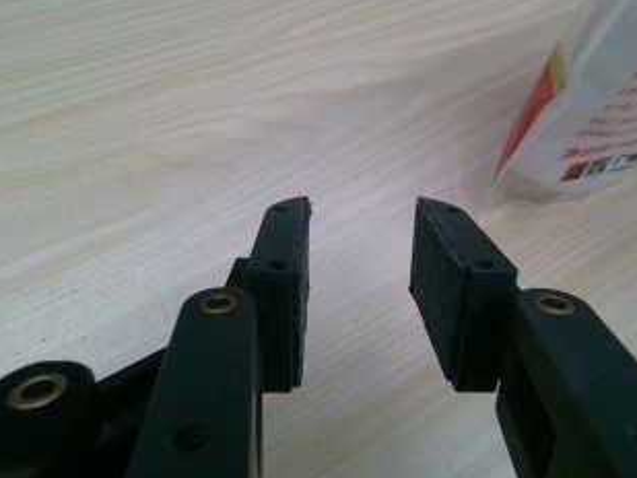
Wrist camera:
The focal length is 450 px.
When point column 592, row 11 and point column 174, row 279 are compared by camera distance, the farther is point column 174, row 279.
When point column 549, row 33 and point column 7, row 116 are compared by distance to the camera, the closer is point column 7, row 116.
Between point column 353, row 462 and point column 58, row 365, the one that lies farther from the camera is point column 353, row 462.
